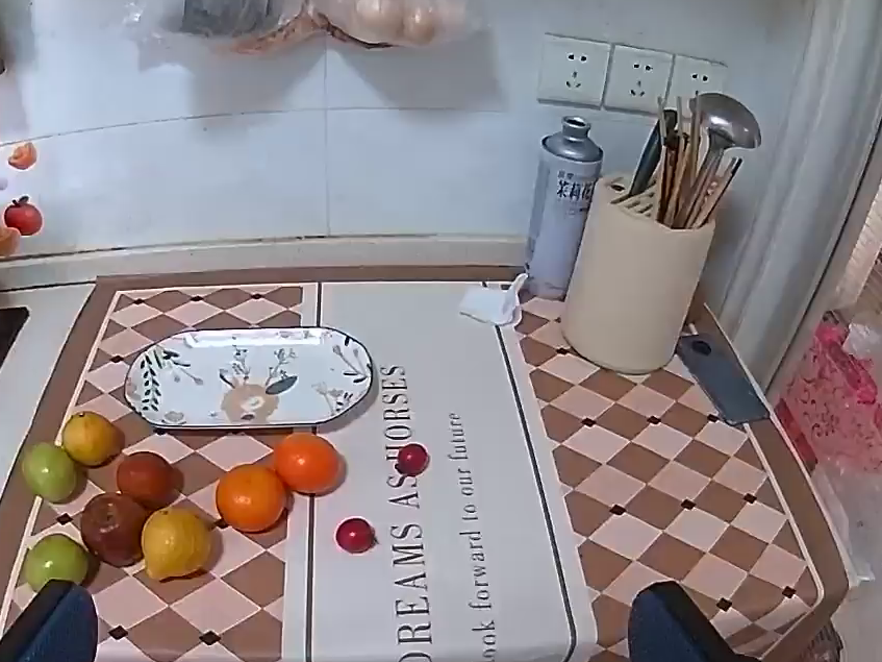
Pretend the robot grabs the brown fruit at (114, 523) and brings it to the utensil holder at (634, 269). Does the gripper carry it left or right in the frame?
right
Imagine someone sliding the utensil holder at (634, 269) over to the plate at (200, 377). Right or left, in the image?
left
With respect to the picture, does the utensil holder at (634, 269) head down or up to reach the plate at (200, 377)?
down
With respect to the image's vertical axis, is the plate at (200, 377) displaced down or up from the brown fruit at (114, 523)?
up
